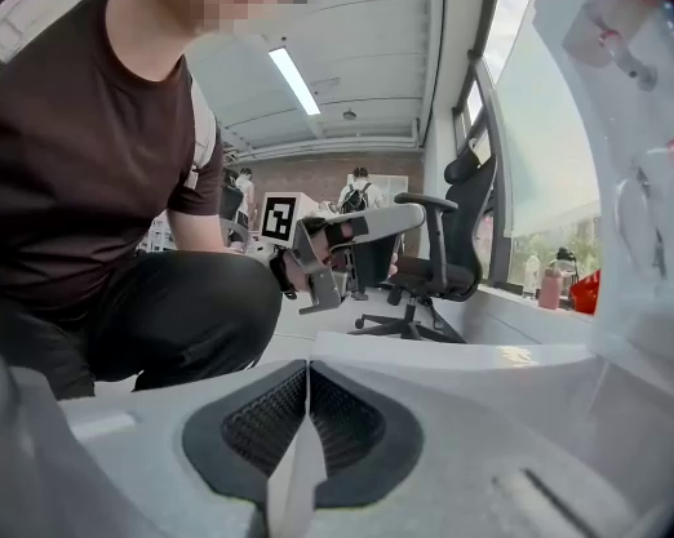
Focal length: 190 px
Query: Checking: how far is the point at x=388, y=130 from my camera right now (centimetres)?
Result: 304.8 cm
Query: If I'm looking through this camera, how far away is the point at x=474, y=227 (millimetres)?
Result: 764 mm
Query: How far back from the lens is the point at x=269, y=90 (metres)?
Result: 2.149 m
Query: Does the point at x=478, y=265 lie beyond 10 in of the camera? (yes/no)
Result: Yes
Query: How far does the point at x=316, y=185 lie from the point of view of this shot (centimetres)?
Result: 355.5 cm
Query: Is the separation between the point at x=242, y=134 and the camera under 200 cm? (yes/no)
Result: No
